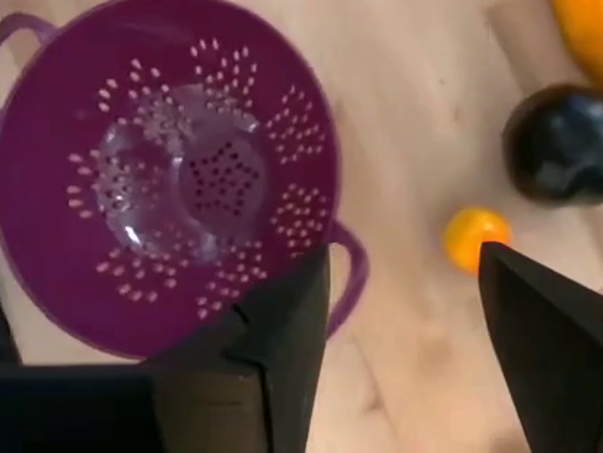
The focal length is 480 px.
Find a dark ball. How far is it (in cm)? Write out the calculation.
Location: (573, 146)
Edge pixels: (570, 84), (570, 203)
Size in the image = 203 − 84 = 119 px
Physical size ≈ 5.2 cm
Distance = focal length × physical size ÷ size in the image = 480 × 5.2 ÷ 119 = 21.0 cm
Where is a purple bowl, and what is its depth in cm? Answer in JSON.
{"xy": [66, 205], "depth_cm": 22.1}
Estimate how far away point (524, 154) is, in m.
0.210
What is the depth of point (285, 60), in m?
0.223
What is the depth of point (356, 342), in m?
0.250
